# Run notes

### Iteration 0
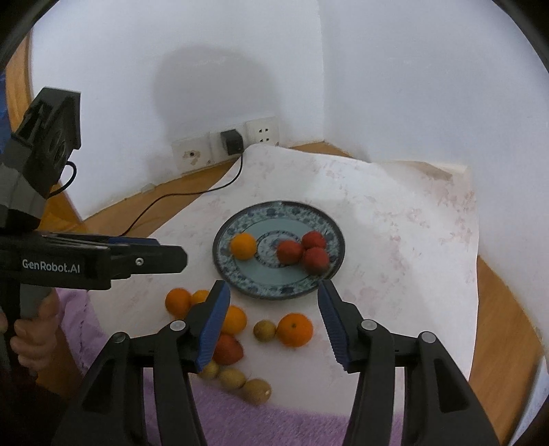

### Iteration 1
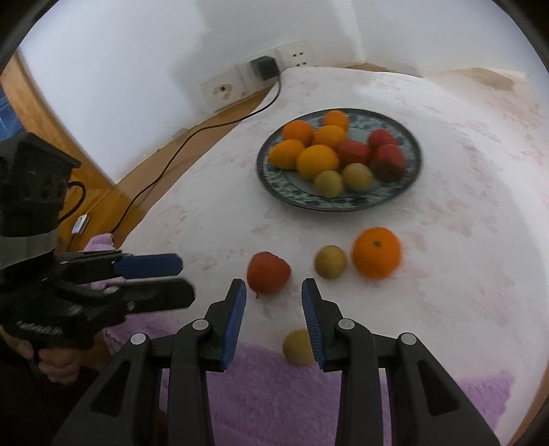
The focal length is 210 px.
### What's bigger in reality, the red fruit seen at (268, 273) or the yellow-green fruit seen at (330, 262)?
The red fruit

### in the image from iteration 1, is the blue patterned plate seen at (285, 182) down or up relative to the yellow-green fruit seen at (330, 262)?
Up

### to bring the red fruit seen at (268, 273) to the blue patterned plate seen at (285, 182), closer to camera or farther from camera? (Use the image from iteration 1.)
Farther

